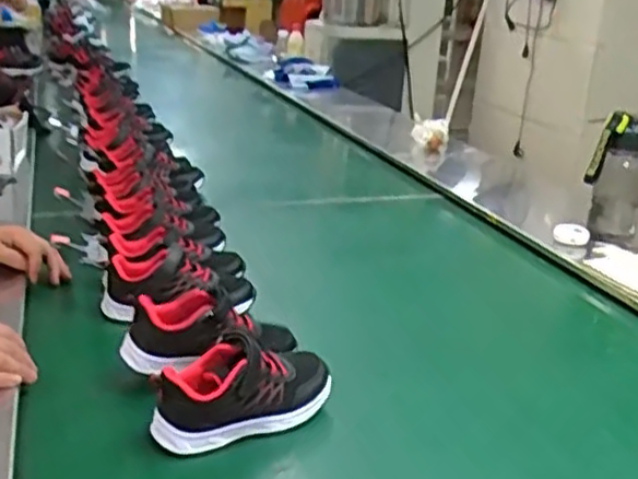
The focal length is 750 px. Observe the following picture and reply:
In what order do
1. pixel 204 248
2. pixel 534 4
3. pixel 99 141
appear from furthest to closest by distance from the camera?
pixel 534 4 → pixel 99 141 → pixel 204 248

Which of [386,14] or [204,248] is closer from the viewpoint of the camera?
[204,248]

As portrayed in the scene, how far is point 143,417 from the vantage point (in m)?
0.72

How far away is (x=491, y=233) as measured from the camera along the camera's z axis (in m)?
1.23

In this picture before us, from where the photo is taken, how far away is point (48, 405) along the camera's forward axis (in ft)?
2.33

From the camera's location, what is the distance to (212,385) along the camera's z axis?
0.70 m

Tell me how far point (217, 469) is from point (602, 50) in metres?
1.99

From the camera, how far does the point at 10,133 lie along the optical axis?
1278 mm

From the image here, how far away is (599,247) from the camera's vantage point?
3.727 feet

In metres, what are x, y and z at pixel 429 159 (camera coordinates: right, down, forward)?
(0.242, -0.176, 1.661)

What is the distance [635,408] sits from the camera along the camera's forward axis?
77.7 cm

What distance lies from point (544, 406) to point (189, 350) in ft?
1.17

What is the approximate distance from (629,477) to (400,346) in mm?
242

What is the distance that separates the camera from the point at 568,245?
1.16 m

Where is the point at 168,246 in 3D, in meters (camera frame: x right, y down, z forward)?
(-0.191, 0.009, 0.948)

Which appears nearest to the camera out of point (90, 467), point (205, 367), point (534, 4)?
point (90, 467)

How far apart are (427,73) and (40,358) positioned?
2.17 meters

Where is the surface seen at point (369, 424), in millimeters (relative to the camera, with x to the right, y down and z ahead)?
(47, 170, 695)

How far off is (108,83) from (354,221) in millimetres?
798

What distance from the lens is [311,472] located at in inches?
26.13

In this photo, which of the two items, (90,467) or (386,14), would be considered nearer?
(90,467)

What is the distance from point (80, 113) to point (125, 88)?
0.22 metres
